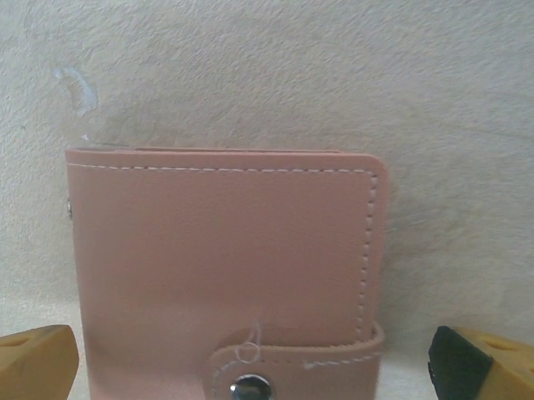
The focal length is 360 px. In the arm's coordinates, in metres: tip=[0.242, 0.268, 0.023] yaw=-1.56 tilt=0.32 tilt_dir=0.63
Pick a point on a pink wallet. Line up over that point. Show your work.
Pink wallet: at (227, 271)
Where the gripper would land: (254, 342)
Offset right in the image ≈ -0.003 m
Offset up in the image ≈ 0.025 m
Image right, in the arm's axes = (cos(yaw), sin(yaw)) = (cos(-1.56), sin(-1.56)) = (0.011, -1.000)
Image up, in the arm's axes = (-sin(yaw), cos(yaw)) = (1.000, 0.011)
Move = offset right * image right + offset up * image up = -0.003 * (0.011, -1.000) + 0.025 * (1.000, 0.011) = (0.025, 0.003) m
Goal = tip + move = (0.242, 0.268) + (0.025, 0.003) = (0.267, 0.271) m
Length of the move = sqrt(0.025^2 + 0.003^2) = 0.025 m
Lined up already (within 0.02 m)? 0.025 >= 0.02, so no
